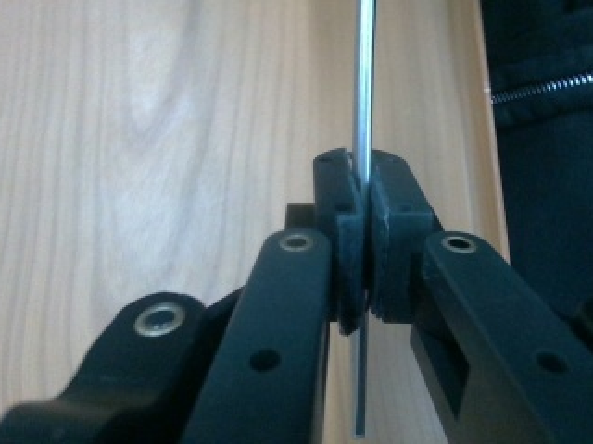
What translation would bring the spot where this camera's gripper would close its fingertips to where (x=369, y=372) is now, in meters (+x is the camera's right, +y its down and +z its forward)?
(0.014, 0.061, 0.042)

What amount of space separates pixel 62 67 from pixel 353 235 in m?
0.153

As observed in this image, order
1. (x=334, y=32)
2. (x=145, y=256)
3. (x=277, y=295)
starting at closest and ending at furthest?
(x=277, y=295), (x=145, y=256), (x=334, y=32)

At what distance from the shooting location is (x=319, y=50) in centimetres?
17.6

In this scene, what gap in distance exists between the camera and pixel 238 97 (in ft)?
0.560

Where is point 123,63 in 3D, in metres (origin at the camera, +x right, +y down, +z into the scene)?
(-0.072, -0.066, 0.173)

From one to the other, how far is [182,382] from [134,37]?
0.164m

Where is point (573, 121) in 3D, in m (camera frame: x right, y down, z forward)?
(0.123, -0.045, 0.168)

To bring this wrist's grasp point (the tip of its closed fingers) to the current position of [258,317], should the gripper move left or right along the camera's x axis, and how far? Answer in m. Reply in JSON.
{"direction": "left", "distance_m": 0.019}

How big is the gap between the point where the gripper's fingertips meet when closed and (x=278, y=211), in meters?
0.058

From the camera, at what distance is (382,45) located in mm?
176

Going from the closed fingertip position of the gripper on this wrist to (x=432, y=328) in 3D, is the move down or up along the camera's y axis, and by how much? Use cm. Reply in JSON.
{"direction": "down", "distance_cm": 2.7}

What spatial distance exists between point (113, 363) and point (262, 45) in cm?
15.3

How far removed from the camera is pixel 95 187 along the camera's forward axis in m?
0.162

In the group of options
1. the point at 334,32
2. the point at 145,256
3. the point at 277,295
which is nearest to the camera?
the point at 277,295

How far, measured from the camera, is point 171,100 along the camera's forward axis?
0.558ft

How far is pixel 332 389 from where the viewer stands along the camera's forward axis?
0.483 feet

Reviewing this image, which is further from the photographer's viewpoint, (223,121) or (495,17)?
(495,17)

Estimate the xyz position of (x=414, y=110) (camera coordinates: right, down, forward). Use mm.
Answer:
(51, -49, 170)

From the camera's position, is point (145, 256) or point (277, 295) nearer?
point (277, 295)

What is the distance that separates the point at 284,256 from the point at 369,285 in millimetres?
27

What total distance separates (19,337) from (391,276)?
139 mm

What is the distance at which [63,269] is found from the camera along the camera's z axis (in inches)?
6.15

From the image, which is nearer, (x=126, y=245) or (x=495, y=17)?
(x=126, y=245)

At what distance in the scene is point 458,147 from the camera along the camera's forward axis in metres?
0.167

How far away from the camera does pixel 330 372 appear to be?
14.9 centimetres

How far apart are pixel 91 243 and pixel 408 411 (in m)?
0.135
